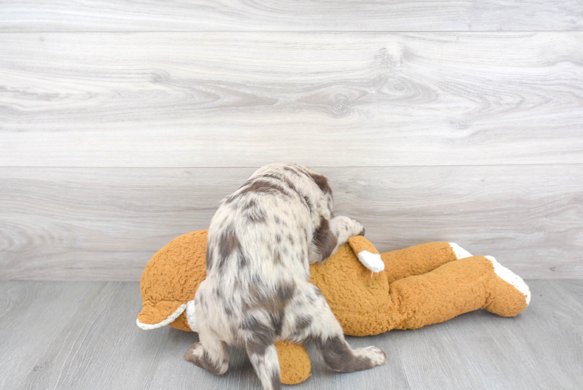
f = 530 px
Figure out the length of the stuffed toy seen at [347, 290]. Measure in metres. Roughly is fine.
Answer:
0.62 meters.
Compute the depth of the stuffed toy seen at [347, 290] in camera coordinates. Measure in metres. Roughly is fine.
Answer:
0.83 meters.
